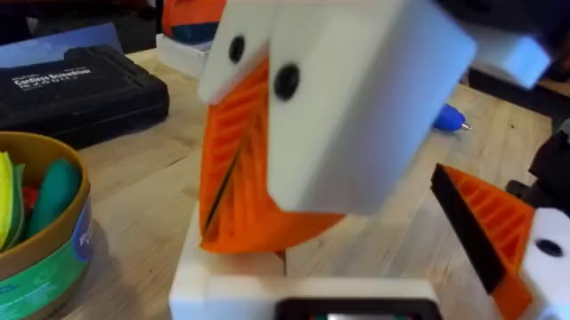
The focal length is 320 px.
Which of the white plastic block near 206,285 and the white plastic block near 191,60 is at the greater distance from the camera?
The white plastic block near 191,60 is farther.
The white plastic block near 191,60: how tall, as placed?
It's 2.1 inches tall.
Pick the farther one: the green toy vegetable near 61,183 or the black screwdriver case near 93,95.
The black screwdriver case.
